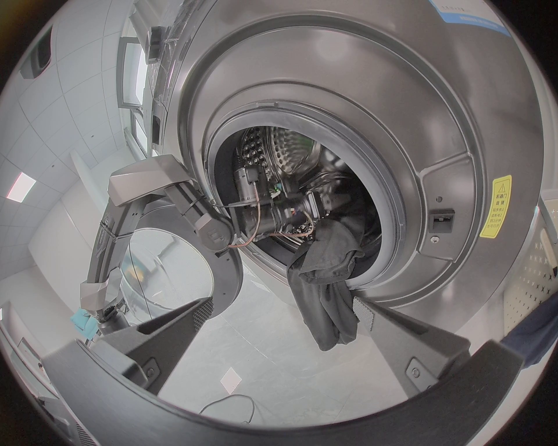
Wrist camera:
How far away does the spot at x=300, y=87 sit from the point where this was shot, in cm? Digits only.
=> 9.0
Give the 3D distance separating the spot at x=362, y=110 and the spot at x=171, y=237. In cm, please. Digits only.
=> 40.9
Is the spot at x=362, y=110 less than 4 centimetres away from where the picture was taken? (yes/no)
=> no
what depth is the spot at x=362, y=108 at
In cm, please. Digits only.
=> 7.9
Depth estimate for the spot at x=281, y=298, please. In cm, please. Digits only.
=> 55.9
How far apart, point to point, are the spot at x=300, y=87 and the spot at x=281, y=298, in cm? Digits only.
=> 61.9
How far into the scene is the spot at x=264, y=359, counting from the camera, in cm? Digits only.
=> 39.5
